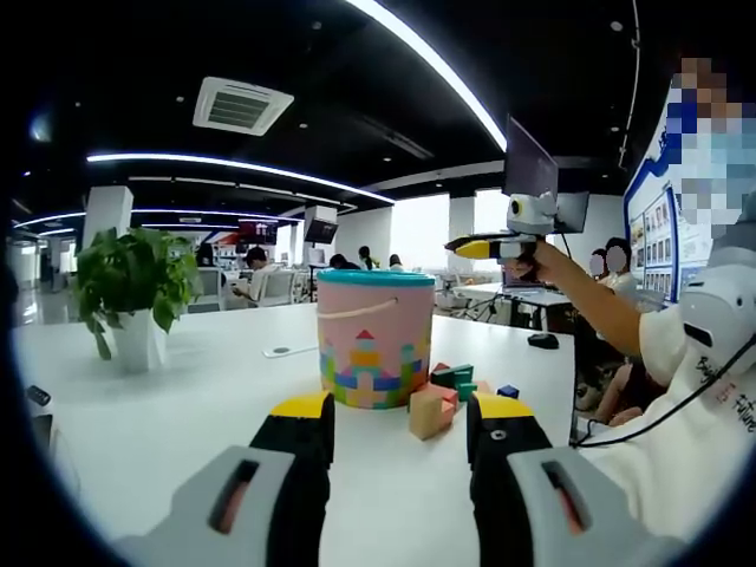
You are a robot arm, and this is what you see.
The width of the bucket is 172 mm.
From the viewpoint of this photo, the bucket is 332 mm away.
